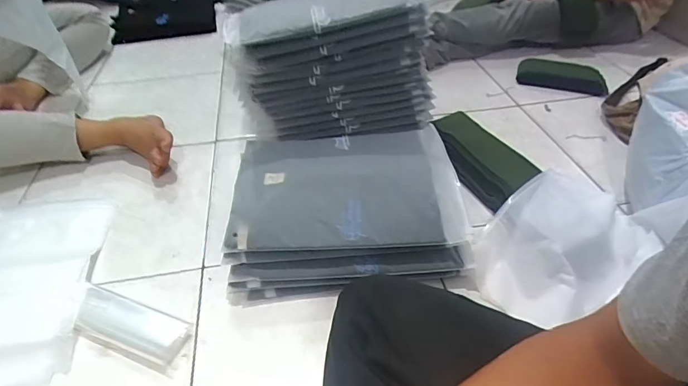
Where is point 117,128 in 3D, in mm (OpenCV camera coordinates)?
(-524, -149, 959)

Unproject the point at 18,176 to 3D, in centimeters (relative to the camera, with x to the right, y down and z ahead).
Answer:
(-72.8, -3.7, 92.6)

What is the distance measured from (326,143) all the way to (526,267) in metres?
0.425

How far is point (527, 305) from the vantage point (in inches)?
25.32

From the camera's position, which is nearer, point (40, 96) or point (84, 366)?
point (84, 366)

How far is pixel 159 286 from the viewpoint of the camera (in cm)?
71.2

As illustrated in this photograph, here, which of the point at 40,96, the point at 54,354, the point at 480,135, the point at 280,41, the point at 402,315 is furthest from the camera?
the point at 40,96

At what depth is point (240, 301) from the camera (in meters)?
0.673

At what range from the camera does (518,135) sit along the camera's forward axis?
1.032 meters

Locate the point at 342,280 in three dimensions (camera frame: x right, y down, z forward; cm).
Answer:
(-0.2, 14.3, 67.7)

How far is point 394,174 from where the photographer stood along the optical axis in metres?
0.734

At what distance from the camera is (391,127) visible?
94.5cm

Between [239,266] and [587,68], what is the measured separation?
117.5 centimetres

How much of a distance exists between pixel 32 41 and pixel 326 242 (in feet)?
2.920

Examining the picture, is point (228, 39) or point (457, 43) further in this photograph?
point (457, 43)

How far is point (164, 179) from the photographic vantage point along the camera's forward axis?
2.961 feet

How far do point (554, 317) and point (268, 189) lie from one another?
0.499 metres

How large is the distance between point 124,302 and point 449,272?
52.4cm

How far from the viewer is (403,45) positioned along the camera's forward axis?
0.827 meters

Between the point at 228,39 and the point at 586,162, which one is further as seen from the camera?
the point at 586,162

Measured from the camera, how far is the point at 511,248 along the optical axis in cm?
70.2

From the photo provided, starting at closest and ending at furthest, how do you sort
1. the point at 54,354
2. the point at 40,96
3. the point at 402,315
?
the point at 402,315, the point at 54,354, the point at 40,96

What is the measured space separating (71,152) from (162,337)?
0.564 metres
